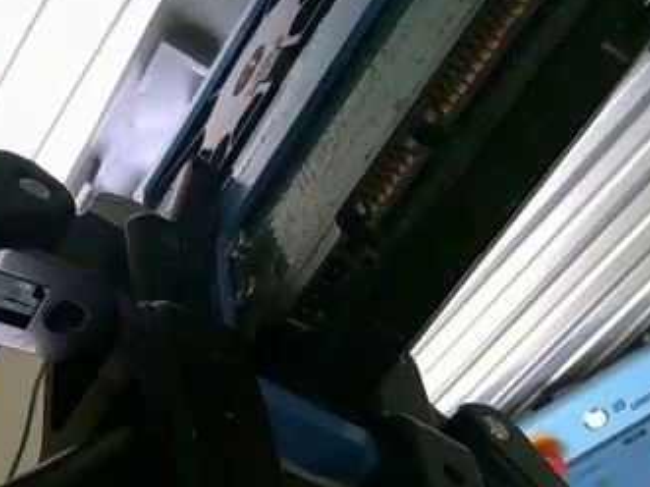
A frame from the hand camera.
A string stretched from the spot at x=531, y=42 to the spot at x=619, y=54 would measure 1 cm.
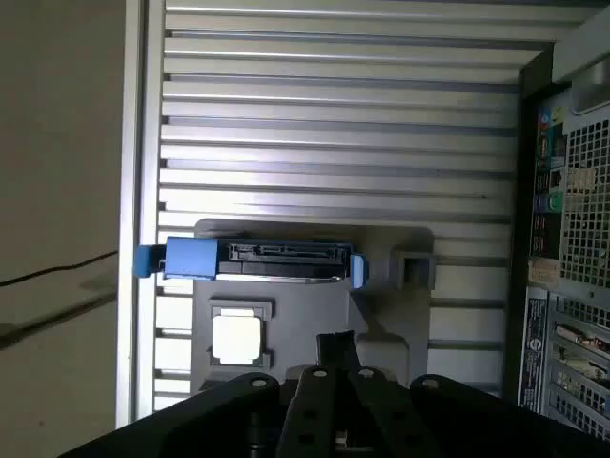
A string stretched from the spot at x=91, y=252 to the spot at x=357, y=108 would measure 111 cm.
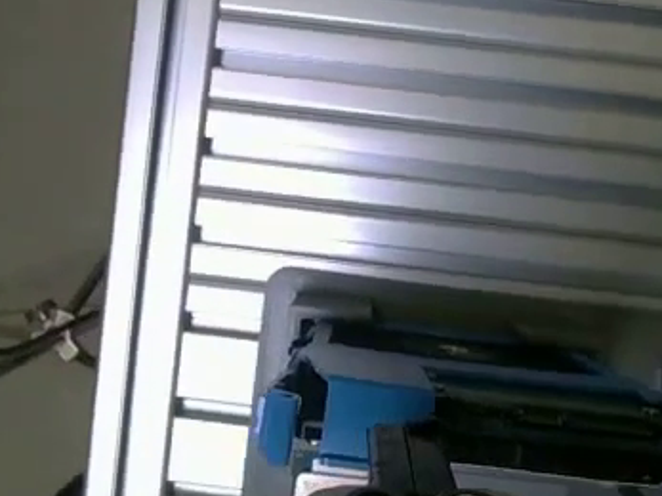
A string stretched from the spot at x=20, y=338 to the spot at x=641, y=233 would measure 106 cm.
